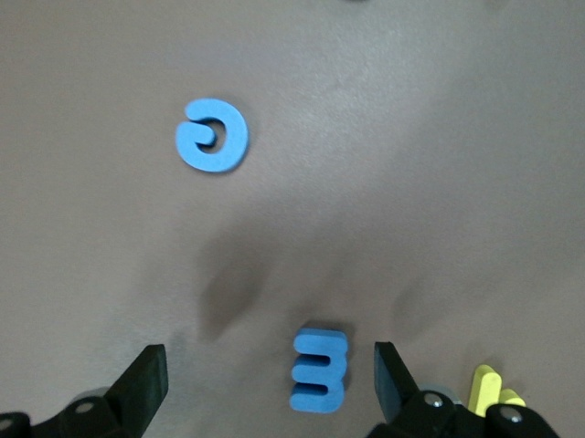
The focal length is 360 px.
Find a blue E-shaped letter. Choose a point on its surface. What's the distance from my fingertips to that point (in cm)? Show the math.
Where the fingertips would meet: pixel (271, 349), depth ≈ 16.4 cm
Blue E-shaped letter: pixel (321, 369), depth ≈ 15.7 cm
Forward = object depth - fingertip depth = 15.7 - 16.4 = -0.7 cm
Right of the fingertips ≈ 2.3 cm
Down from the fingertips ≈ 0.7 cm
Straight-line distance = sqrt(forward^2 + right^2 + down^2) = sqrt((-0.7)^2 + 2.3^2 + 0.7^2) = 2.5 cm
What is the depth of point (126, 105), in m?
0.161
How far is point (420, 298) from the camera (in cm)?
16.0
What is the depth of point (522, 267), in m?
0.157
